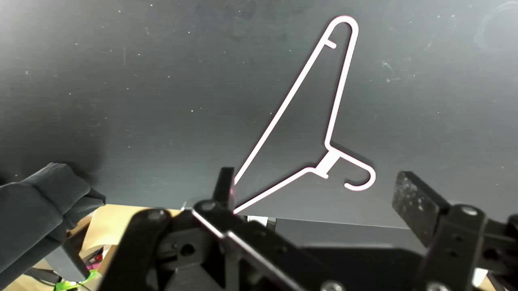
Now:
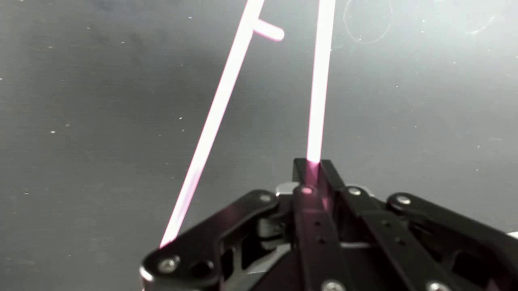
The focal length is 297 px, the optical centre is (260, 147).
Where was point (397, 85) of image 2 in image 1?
[438, 111]
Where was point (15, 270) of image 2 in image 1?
[159, 184]
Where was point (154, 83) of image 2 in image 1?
[258, 89]
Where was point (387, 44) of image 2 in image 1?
[436, 80]
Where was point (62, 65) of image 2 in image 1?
[205, 72]
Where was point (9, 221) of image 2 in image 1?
[160, 157]
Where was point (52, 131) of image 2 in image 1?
[193, 110]
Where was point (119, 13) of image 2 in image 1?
[245, 44]
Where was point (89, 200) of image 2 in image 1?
[206, 153]
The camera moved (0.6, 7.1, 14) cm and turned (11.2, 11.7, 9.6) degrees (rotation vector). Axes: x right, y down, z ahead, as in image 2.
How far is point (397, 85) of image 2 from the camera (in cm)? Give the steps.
Same point in image 1: (438, 111)
Lens distortion: small
Corrected for the turn = (438, 111) rotated by (-11.2, -11.7, -9.6) degrees = (359, 148)
Parallax in y = 148 - 85 = 63 px
Pixels from centre = 148 - 147 = 1 px
Depth = (focal length * move down - pixels from centre * move ahead) / parallax = (297 * 7.1 - 1 * 14) / 63 = (2108.7 - 14) / 63 = 2094.7 / 63 = 33.2 cm
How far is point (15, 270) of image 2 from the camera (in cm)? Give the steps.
Same point in image 1: (159, 184)
Lens distortion: small
Corrected for the turn = (159, 184) rotated by (-11.2, -11.7, -9.6) degrees = (92, 277)
Parallax in x = 92 - 15 = 77 px
Pixels from centre = 92 - 260 = -168 px
Depth = (focal length * move right - pixels from centre * move ahead) / parallax = (297 * 0.6 - (-168) * 14) / 77 = (178.2 - (-2352)) / 77 = 2530.2 / 77 = 32.9 cm
